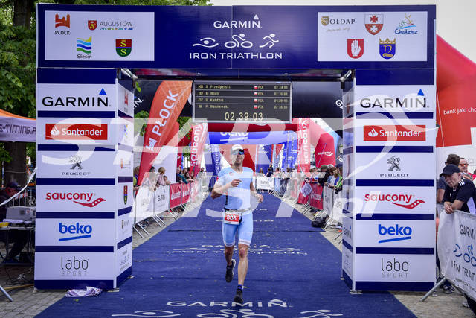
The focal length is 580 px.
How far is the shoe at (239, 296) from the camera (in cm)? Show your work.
Opposite edges: (240, 288), (237, 303)
Real size across the view ~ 17.5 cm
Size in the image = sqrt((240 - 237)**2 + (303 - 288)**2) = 15 px
Distance from the camera = focal length * real size / size in the image = 580 * 17.5 / 15 = 676.7 cm
